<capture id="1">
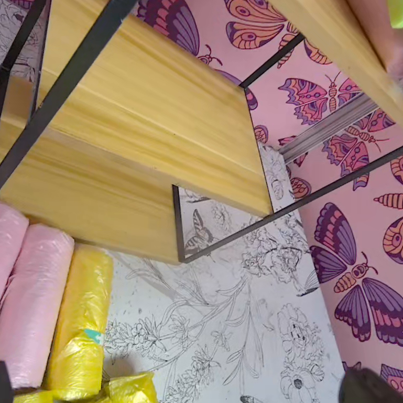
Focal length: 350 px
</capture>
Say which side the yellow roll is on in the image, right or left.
Left.
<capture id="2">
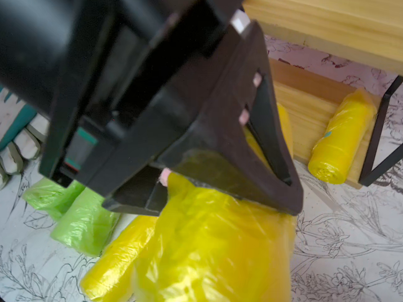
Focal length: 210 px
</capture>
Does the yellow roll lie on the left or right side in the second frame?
Right.
